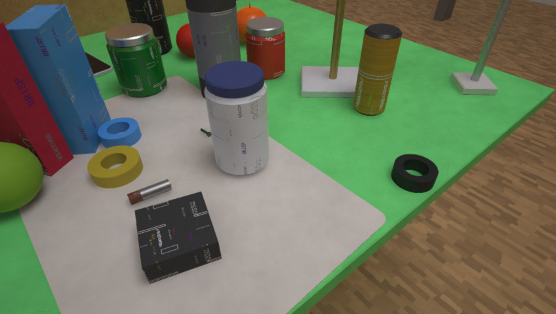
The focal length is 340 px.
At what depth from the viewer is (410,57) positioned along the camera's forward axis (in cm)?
72.5

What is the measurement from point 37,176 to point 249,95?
266 mm

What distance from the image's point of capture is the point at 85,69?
474 millimetres

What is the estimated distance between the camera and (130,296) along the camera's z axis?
32.0cm

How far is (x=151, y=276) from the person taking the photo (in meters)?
0.32

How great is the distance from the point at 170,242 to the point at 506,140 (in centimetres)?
195.6

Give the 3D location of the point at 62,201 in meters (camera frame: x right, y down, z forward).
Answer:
(-0.264, 0.054, 0.414)

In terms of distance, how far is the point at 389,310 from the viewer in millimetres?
1099

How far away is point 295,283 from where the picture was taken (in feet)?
1.08

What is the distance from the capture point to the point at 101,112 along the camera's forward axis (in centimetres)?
51.5

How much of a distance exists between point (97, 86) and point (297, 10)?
0.66 metres

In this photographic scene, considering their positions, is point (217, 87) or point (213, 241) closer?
point (213, 241)

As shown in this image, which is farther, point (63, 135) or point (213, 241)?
point (63, 135)

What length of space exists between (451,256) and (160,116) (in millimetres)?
1170

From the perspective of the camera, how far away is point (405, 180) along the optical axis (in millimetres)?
418

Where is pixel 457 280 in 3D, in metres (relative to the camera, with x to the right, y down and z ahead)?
(0.627, 0.430, 1.177)

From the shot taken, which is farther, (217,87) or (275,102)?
(275,102)

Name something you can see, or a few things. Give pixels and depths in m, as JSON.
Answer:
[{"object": "box", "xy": [61, 74], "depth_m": 0.411}, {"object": "jar", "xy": [238, 116], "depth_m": 0.380}]
